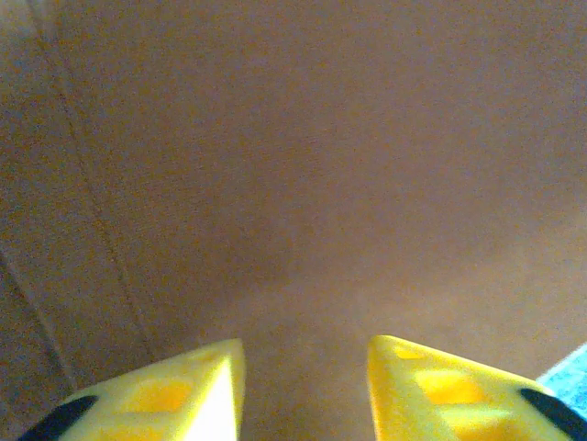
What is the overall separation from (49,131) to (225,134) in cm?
4.4

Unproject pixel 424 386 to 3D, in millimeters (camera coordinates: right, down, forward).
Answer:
(24, 32, 69)

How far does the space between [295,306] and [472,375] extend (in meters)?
0.070

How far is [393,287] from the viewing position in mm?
151

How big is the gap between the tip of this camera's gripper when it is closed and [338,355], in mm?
56

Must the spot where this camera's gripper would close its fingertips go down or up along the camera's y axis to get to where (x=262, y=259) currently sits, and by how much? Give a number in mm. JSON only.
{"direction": "up", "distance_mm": 22}

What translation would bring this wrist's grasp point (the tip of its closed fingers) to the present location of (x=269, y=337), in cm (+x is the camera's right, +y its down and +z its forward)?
(-1.1, 0.6, 3.3)

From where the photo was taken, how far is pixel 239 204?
0.112 m

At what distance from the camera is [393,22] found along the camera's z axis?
0.418 ft

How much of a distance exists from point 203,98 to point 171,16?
0.022 m

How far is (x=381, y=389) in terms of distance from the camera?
0.262 ft

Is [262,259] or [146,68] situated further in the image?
[262,259]

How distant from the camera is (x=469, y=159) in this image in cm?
16.0

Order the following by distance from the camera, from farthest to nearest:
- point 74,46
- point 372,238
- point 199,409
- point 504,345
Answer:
point 504,345
point 372,238
point 74,46
point 199,409

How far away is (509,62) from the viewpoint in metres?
0.161

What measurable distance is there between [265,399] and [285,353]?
0.018m

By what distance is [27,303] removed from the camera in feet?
0.295

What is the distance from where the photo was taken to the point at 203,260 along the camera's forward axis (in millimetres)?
110

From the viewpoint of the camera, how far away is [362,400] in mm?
155

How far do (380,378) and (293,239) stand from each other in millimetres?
56

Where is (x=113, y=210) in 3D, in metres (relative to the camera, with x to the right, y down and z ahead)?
(-0.049, -0.003, 0.096)

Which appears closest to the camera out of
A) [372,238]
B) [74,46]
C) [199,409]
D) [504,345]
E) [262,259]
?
[199,409]

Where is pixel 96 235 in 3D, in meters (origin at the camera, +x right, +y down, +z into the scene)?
(-0.053, 0.004, 0.095)

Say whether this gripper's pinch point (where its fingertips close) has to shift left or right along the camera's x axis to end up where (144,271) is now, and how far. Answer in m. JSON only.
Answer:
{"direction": "left", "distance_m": 0.045}

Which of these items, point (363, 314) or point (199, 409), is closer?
point (199, 409)

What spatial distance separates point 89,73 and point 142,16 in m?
0.020
